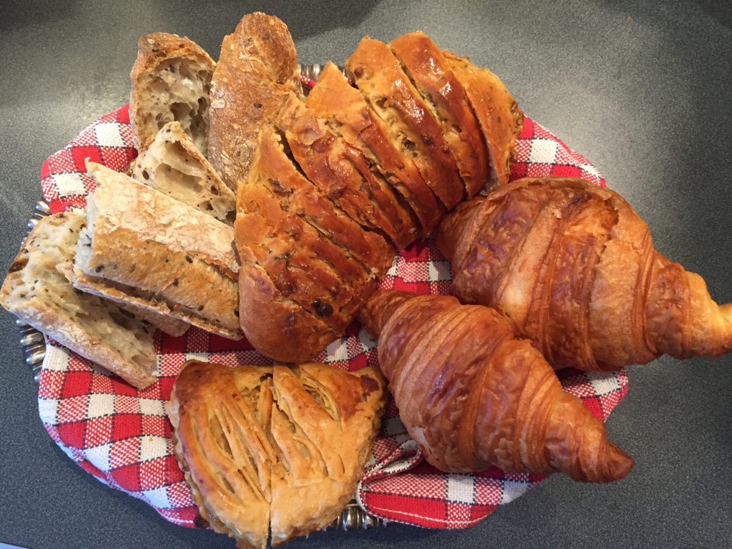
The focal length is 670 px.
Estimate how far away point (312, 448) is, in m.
0.380
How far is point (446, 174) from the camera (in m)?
0.399
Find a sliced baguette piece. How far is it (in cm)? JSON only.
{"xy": [249, 91], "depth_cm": 41.2}
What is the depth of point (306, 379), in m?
0.406
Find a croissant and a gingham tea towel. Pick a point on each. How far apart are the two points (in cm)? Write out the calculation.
Croissant: at (483, 393), depth ≈ 36.7 cm
Gingham tea towel: at (143, 426), depth ≈ 40.4 cm
Offset across the image ≈ 20.0 cm
Depth offset = 40.4 - 36.7 = 3.7 cm
Distance = √(offset across the image² + depth offset²) = √(20.0² + 3.7²) = 20.3 cm
